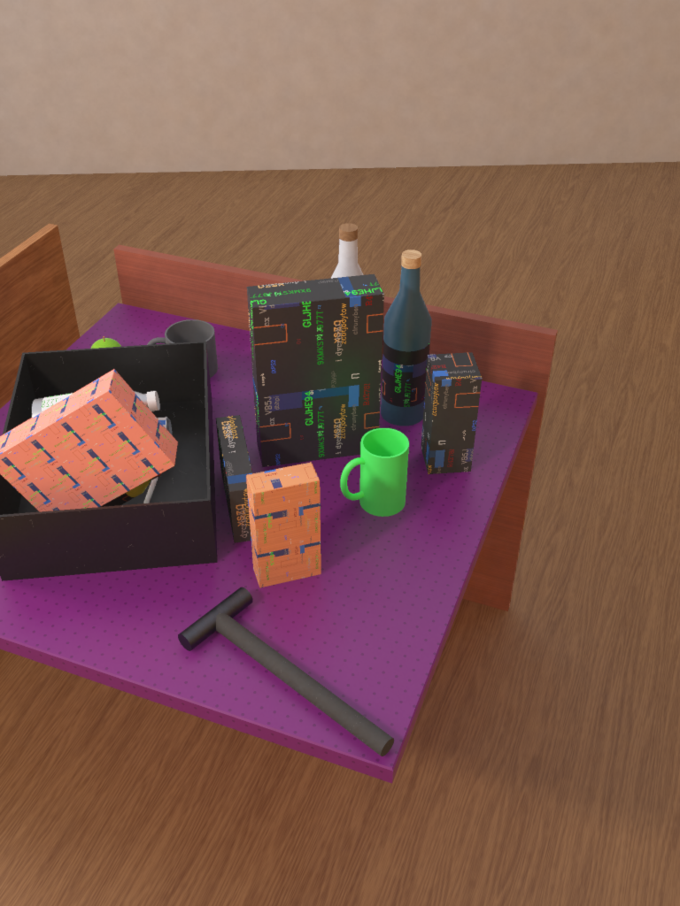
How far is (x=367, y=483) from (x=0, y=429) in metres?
0.647

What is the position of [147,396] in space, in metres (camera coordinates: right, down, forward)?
(-0.295, -0.086, 1.456)

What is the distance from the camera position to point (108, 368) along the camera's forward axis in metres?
1.596

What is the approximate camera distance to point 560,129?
12.858 feet

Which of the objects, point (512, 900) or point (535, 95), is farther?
point (535, 95)

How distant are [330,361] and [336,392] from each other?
0.059 meters

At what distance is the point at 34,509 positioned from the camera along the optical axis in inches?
56.71

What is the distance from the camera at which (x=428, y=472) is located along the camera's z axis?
4.945 feet

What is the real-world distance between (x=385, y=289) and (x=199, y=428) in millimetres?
1712

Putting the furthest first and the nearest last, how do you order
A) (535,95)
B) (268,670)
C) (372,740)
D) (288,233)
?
(535,95) → (288,233) → (268,670) → (372,740)

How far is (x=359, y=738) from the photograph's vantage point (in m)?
1.121

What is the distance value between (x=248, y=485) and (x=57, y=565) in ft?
1.017

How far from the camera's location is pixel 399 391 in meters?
1.564

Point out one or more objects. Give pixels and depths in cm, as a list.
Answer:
- hammer (282,668): 118.5 cm

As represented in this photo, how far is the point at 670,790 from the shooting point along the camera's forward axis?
175.4cm

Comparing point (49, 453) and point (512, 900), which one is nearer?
point (49, 453)

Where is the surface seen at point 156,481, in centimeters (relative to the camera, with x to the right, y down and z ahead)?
(-28.7, 4.5, 148.3)

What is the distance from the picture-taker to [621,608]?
209.7 centimetres
